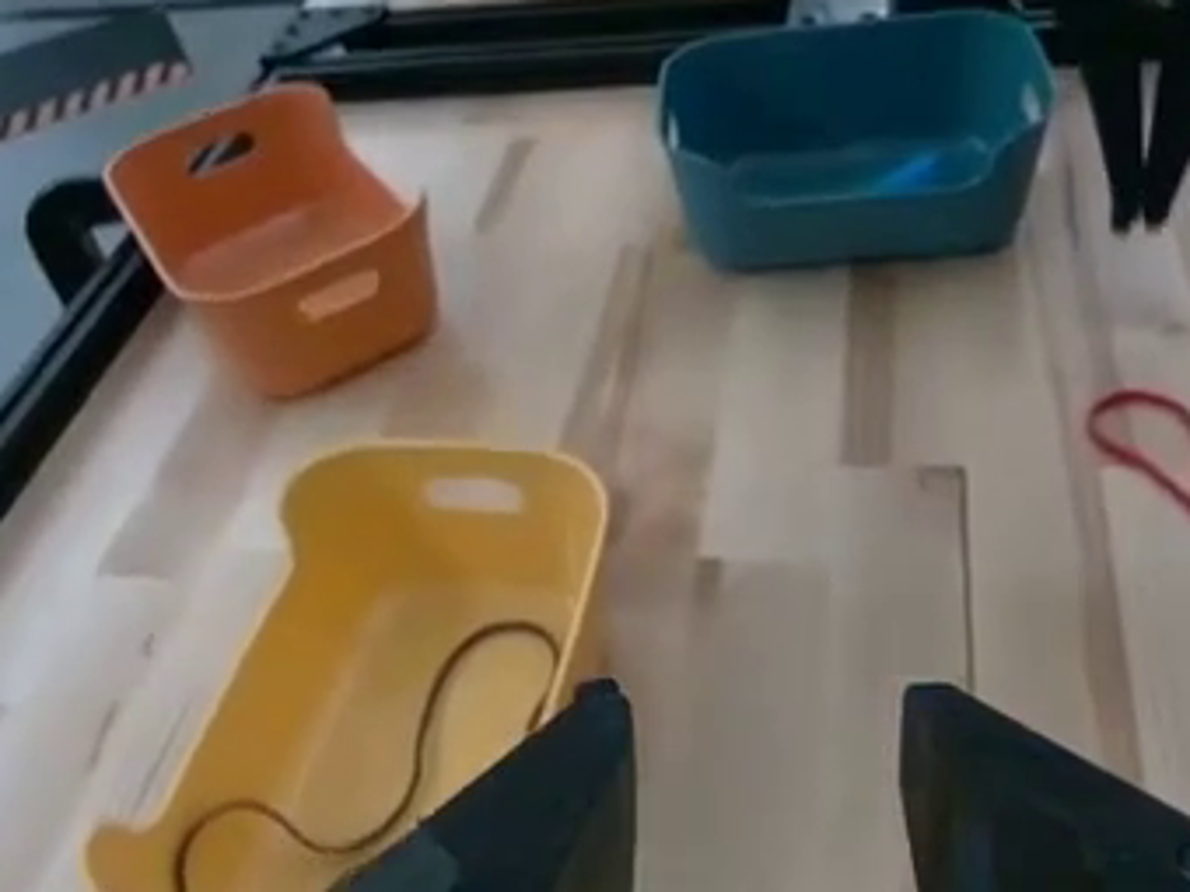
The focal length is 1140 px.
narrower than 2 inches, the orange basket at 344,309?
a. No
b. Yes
a. No
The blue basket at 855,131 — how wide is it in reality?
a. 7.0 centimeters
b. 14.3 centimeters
b. 14.3 centimeters
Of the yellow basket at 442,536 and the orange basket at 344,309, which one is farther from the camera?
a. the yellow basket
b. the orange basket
b. the orange basket
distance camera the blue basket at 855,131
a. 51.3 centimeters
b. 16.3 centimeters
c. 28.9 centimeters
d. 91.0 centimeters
a. 51.3 centimeters
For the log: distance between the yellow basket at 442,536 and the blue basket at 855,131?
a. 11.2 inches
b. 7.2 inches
a. 11.2 inches
